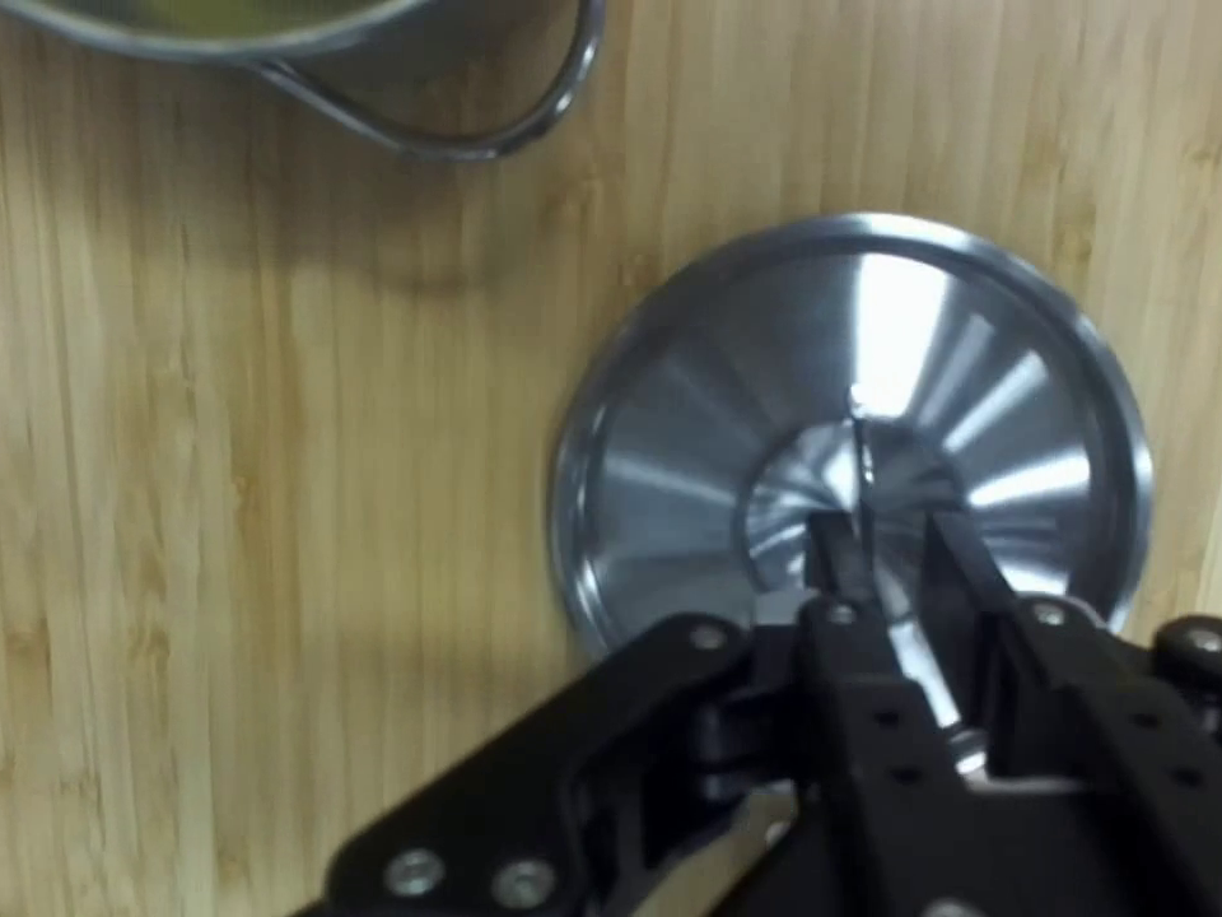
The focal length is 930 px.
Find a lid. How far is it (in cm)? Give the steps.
Location: (862, 371)
Endpoints: (560, 442), (1137, 413)
Apparent span = √((1137 - 560)² + (442 - 413)²) = 578 px
True span ≈ 11.3 cm
Depth = focal length × true span / apparent span = 930 × 11.3 / 578 = 18.2 cm
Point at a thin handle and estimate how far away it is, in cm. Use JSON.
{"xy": [471, 148], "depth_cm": 16.7}
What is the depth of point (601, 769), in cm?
9.6
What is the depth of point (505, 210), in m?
0.174
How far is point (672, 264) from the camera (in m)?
0.178
